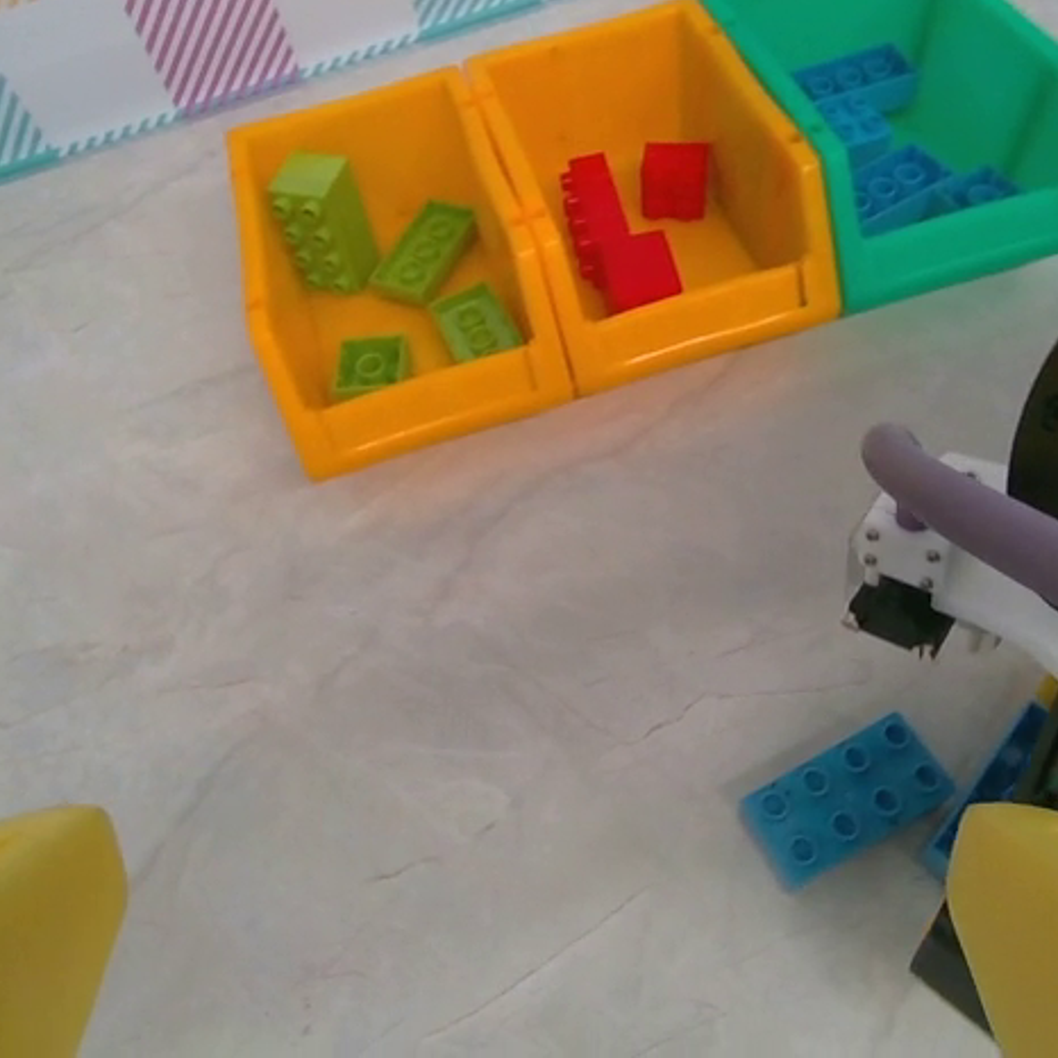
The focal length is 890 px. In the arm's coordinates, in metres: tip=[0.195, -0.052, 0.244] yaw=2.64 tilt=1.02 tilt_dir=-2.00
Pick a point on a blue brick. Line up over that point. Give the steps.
Blue brick: at (854, 795)
Spot straight below the gripper: (622, 1002)
Error right in the picture ≈ 0.080 m
Error up in the picture ≈ 0.058 m
Picture right, in the arm's axes = (cos(yaw), sin(yaw)) = (cos(2.64), sin(2.64)) = (-0.877, 0.481)
Picture up, in the arm's axes = (-sin(yaw), cos(yaw)) = (-0.481, -0.877)
Move = error right * picture right + error up * picture up = 0.080 * (-0.877, 0.481) + 0.058 * (-0.481, -0.877) = (-0.098, -0.012) m
New position = tip + move = (0.195, -0.052) + (-0.098, -0.012) = (0.097, -0.064) m
Distance to move = sqrt((-0.098)^2 + (-0.012)^2) = 0.099 m
Lined up to begin with (within 0.02 m)? 0.099 >= 0.02, so no
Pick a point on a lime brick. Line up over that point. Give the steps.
Lime brick: at (437, 239)
Spot straight below the gripper: (622, 1002)
Error right in the picture ≈ -0.073 m
Error up in the picture ≈ 0.350 m
Picture right, in the arm's axes = (cos(yaw), sin(yaw)) = (cos(2.64), sin(2.64)) = (-0.877, 0.481)
Picture up, in the arm's axes = (-sin(yaw), cos(yaw)) = (-0.481, -0.877)
Move = error right * picture right + error up * picture up = -0.073 * (-0.877, 0.481) + 0.350 * (-0.481, -0.877) = (-0.104, -0.342) m
New position = tip + move = (0.195, -0.052) + (-0.104, -0.342) = (0.091, -0.394) m
Distance to move = sqrt((-0.104)^2 + (-0.342)^2) = 0.357 m
Lined up to begin with (within 0.02 m)? 0.357 >= 0.02, so no
